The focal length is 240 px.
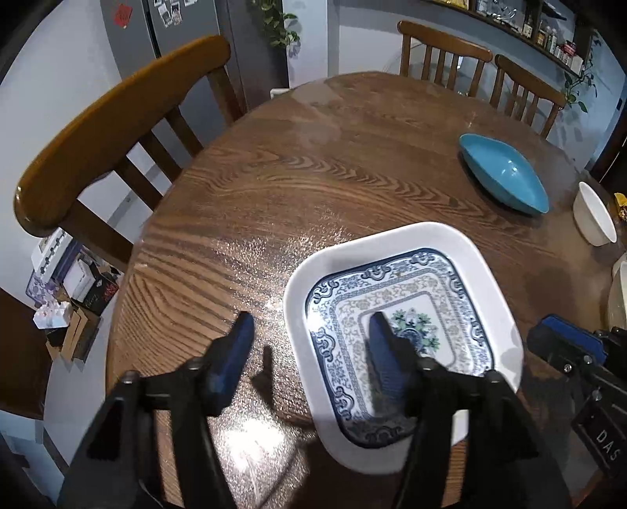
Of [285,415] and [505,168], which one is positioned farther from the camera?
[505,168]

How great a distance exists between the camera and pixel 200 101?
876mm

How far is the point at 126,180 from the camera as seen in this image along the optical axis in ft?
0.807

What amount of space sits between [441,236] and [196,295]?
19.4 centimetres

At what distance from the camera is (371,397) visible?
4.86 inches

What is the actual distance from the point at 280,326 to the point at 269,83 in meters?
1.294

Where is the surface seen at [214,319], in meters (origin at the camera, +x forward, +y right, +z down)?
(0.160, -0.073, 0.046)

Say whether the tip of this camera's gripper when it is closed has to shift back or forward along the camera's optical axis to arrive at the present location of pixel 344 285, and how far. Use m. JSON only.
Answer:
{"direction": "forward", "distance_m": 0.030}

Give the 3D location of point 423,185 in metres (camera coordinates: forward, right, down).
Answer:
(0.224, 0.113, -0.074)

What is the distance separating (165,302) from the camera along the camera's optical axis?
167 millimetres

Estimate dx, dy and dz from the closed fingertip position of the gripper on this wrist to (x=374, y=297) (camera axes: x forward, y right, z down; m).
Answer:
(0.025, 0.040, -0.007)

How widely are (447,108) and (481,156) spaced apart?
16.6 cm

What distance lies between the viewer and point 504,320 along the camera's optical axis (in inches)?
4.94

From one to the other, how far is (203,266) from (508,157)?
0.401 metres

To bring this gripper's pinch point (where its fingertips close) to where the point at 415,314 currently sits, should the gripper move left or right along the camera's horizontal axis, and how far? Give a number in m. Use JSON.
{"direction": "right", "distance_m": 0.068}

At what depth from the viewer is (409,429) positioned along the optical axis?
0.362ft

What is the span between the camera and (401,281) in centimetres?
16.0

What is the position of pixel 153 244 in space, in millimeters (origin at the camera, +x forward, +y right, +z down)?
(195, -156, -11)

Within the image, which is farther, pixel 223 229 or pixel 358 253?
pixel 223 229

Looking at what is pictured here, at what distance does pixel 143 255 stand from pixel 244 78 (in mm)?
1037

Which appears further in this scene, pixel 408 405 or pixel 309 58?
pixel 309 58

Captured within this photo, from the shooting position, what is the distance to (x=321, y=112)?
11.90 inches

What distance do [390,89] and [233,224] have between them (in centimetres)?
39.3

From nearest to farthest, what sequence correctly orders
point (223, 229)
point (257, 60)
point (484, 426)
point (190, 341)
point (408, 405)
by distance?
1. point (484, 426)
2. point (408, 405)
3. point (190, 341)
4. point (223, 229)
5. point (257, 60)

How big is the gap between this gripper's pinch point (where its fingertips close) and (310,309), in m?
0.023

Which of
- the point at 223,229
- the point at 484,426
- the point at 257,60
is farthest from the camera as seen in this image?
the point at 257,60

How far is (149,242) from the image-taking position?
19.6 cm
